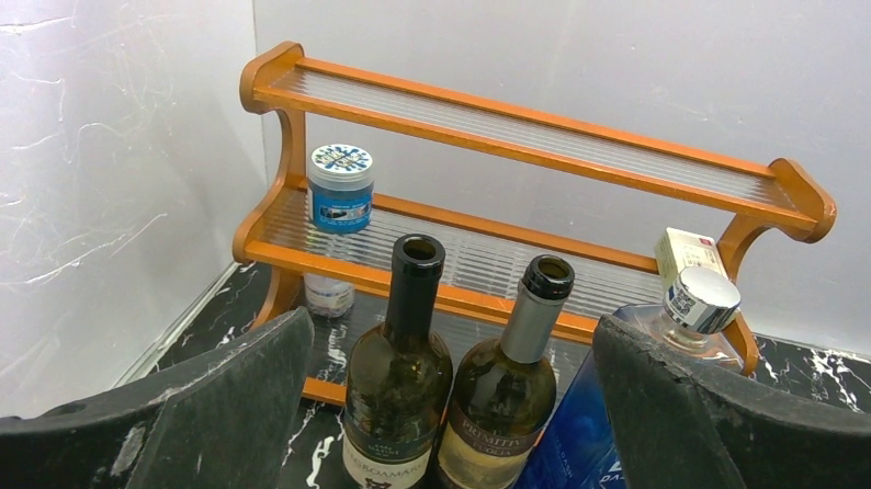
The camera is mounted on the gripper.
Which way, right or left in the camera's view, would the dark bottle @ (398, 367) move if kicked on the side turned toward the blue bottle @ (569, 488)?
Answer:
left
If the arm jogs its gripper a bit to the right in the camera image, does that move it toward or away from the blue bottle @ (569, 488)?
Answer:
toward
